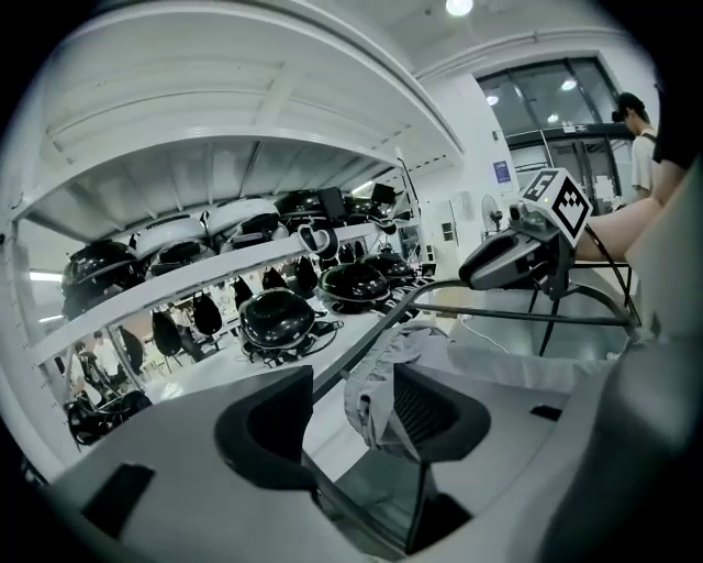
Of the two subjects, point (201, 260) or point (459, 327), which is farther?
point (459, 327)

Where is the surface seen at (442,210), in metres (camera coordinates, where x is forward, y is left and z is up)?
(3.437, -2.186, 1.760)

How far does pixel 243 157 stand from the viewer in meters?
0.520

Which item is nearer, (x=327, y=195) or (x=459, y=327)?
(x=327, y=195)

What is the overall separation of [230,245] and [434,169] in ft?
15.559

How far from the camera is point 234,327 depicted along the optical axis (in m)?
3.070

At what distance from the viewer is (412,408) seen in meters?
0.071

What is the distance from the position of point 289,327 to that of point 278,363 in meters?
0.143

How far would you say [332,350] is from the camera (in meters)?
0.621

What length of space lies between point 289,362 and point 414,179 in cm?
492.6

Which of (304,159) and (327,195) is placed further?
(304,159)

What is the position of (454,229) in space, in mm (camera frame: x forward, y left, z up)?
(3383, -2431, 1296)

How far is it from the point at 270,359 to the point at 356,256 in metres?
1.216

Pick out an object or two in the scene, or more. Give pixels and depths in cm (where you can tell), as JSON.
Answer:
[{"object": "white shelf", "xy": [198, 368]}, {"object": "dark metal rail", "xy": [381, 326], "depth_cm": 30.6}, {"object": "crumpled grey cloth garment", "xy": [412, 339]}]

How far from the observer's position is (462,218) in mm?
3307

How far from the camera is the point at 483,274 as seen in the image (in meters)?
0.172

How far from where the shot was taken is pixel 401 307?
34.8 cm

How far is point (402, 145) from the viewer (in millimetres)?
2407
